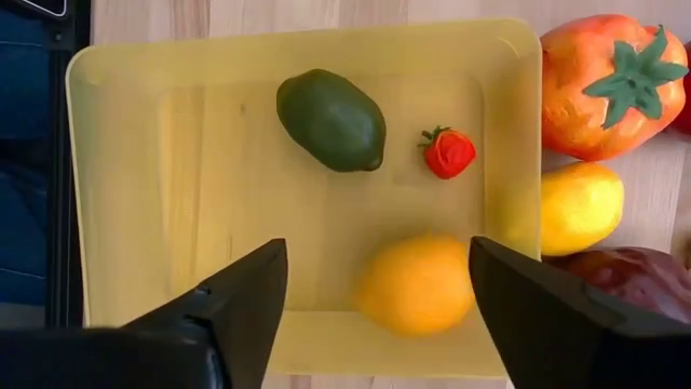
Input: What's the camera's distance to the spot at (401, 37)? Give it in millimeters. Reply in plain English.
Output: Approximately 183 millimetres.
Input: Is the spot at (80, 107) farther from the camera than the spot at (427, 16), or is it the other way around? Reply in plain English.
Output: My answer is the spot at (427, 16).
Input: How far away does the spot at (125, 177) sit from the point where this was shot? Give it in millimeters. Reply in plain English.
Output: Roughly 247 millimetres.
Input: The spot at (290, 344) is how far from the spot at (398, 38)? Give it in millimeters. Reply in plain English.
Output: Roughly 195 millimetres in a straight line.
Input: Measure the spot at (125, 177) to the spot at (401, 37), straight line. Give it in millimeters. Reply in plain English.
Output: Straight line: 208 millimetres.
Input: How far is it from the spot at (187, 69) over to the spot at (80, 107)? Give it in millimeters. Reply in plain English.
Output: It comes to 68 millimetres.
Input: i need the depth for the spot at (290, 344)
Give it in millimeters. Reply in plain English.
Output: I'd say 227 millimetres.
